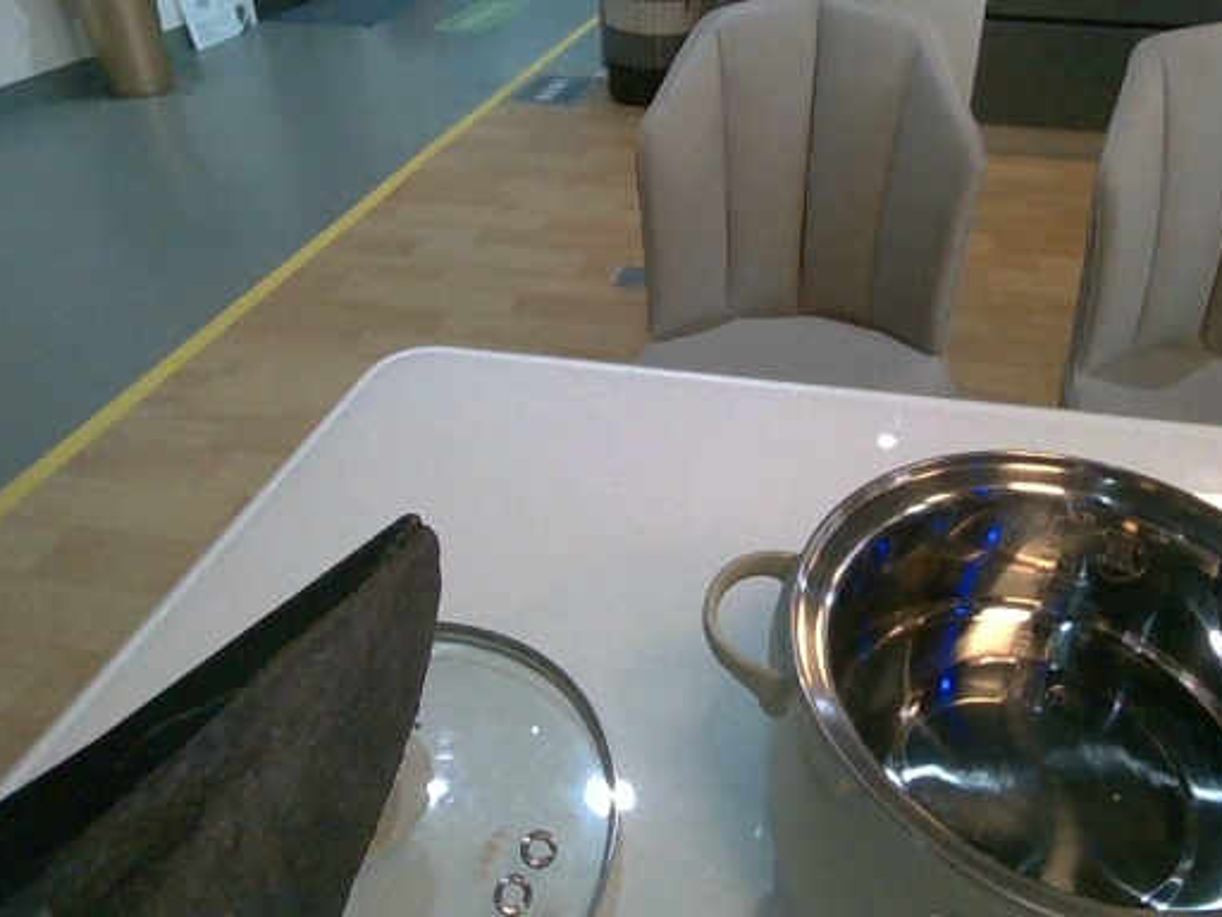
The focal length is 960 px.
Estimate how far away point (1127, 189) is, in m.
1.244
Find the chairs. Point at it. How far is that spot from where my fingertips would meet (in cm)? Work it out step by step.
Where the fingertips would meet: at (821, 560), depth ~ 10.2 cm
Chairs: at (807, 177), depth ~ 141.8 cm
Forward = object depth - fingertip depth = 141.8 - 10.2 = 131.6 cm
Right of the fingertips ~ 9.5 cm
Down from the fingertips ~ -29.1 cm
Distance = sqrt(forward**2 + right**2 + down**2) = sqrt(131.6**2 + 9.5**2 + (-29.1)**2) = 135.1 cm
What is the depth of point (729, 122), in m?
1.368
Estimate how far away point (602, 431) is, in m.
0.738
